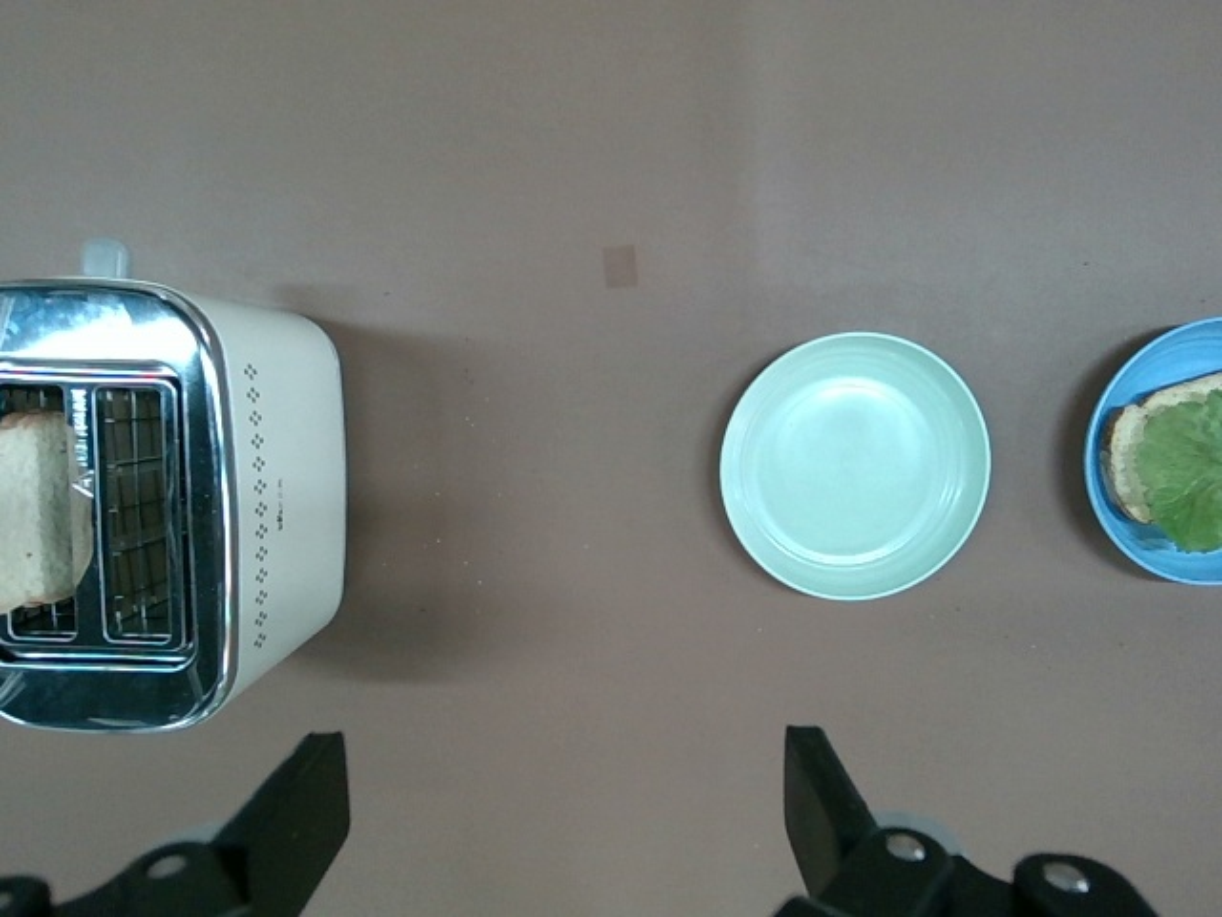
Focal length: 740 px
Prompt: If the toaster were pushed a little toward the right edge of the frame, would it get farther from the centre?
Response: No

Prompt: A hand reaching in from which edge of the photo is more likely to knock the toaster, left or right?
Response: Left

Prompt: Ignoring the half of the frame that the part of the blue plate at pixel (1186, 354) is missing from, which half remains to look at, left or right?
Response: Right

